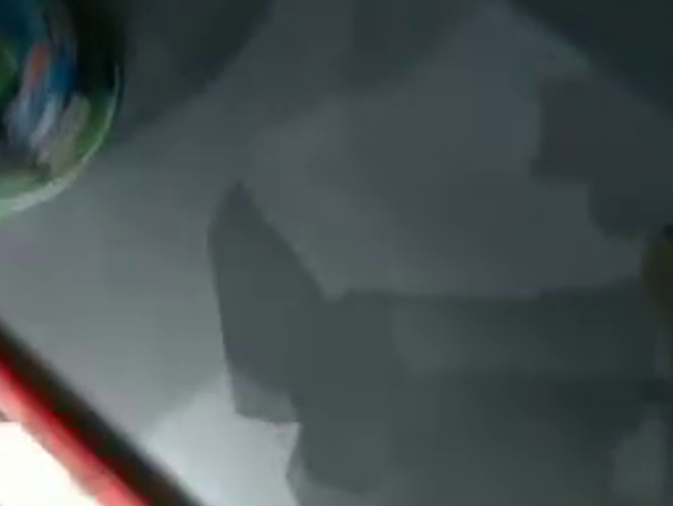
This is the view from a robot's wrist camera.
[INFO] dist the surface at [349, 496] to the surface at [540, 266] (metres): 0.07
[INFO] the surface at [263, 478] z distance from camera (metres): 0.21
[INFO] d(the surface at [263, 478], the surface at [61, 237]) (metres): 0.08
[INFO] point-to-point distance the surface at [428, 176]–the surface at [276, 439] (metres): 0.08
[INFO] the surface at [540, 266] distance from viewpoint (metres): 0.21
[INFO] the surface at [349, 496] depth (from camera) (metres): 0.21
